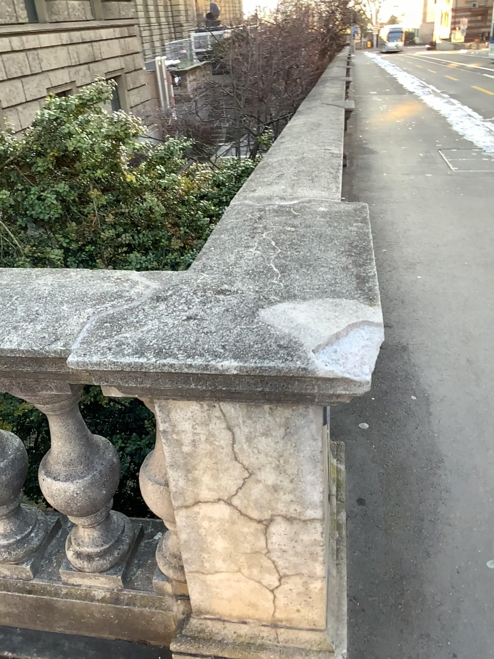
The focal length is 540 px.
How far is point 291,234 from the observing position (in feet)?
4.49

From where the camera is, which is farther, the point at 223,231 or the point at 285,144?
the point at 285,144

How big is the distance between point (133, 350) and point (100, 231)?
1.93m

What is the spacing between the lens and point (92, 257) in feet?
8.95

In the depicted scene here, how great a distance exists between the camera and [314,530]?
1214 millimetres

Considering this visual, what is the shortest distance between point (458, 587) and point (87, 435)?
1.21m

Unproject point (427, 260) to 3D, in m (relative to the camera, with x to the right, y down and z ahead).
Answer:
(1.36, -0.47, 4.08)

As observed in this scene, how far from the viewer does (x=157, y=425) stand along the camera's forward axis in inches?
45.6

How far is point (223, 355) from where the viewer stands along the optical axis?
90 cm

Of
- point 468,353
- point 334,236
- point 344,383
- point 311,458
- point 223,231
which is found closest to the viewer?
point 344,383

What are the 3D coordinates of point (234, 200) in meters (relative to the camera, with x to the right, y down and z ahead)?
(-0.04, -0.38, 1.69)

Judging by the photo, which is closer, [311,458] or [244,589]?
[311,458]

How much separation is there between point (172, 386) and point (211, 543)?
1.67 feet

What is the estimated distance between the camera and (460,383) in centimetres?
262

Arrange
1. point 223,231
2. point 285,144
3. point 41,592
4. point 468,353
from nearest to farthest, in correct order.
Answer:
point 223,231 < point 41,592 < point 285,144 < point 468,353

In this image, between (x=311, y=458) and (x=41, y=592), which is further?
(x=41, y=592)

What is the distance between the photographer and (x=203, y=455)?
3.80 ft

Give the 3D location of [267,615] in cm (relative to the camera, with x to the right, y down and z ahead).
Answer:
(5, 74, 137)

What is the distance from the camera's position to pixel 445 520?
1.89 m

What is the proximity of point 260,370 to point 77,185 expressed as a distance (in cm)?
214

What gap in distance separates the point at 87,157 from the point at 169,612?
6.28ft

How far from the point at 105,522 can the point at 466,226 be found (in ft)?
13.7

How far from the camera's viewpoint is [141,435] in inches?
87.8
